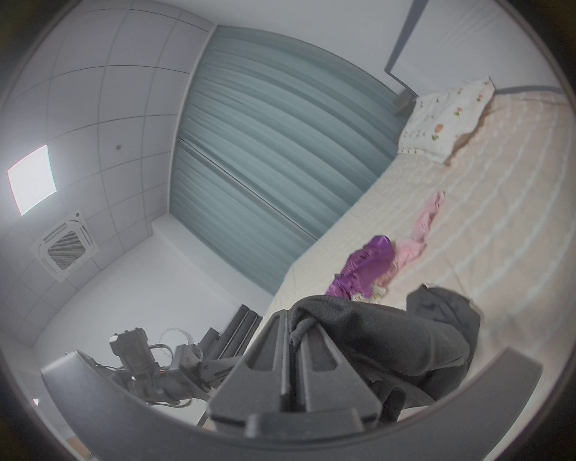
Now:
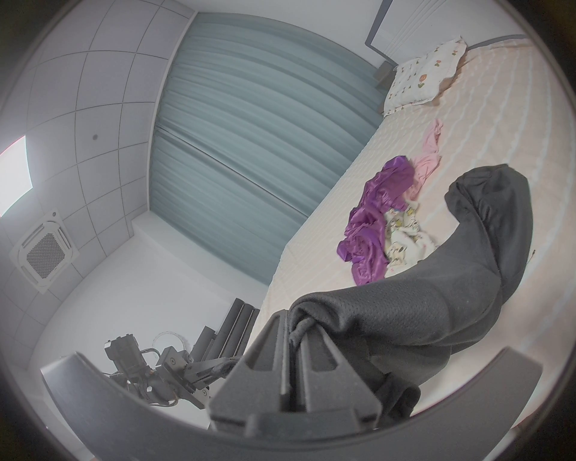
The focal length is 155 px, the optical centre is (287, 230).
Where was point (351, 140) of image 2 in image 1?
[364, 169]
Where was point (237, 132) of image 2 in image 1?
[253, 153]
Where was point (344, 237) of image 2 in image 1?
[331, 287]
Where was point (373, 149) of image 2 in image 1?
[379, 192]
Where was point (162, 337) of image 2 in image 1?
[169, 333]
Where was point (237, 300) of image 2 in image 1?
[243, 306]
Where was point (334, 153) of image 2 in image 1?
[345, 181]
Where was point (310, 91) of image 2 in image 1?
[325, 117]
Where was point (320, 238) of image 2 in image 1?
[316, 275]
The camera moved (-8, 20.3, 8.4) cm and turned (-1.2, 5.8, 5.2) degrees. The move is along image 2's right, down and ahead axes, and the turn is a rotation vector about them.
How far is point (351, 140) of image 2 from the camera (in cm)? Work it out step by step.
In image 1: (364, 169)
Lens distortion: too large to triangulate
Estimated depth ≈ 131.2 cm
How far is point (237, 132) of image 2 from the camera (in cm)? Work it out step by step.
In image 1: (253, 153)
Lens distortion: too large to triangulate
Estimated depth ≈ 147.7 cm
